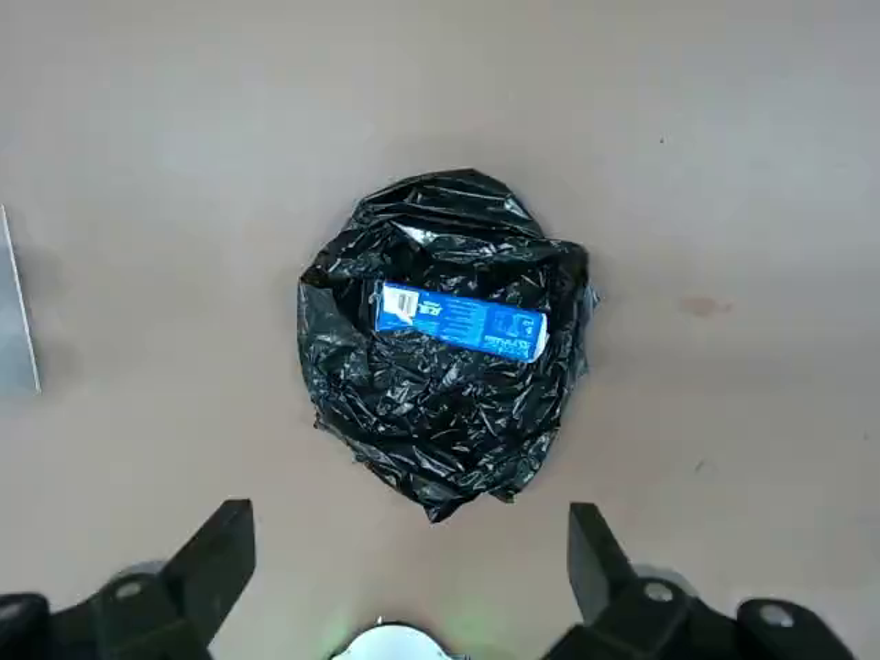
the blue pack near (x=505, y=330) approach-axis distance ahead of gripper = 42.4 centimetres
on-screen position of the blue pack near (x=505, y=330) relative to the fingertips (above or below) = above
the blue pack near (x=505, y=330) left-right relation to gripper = right
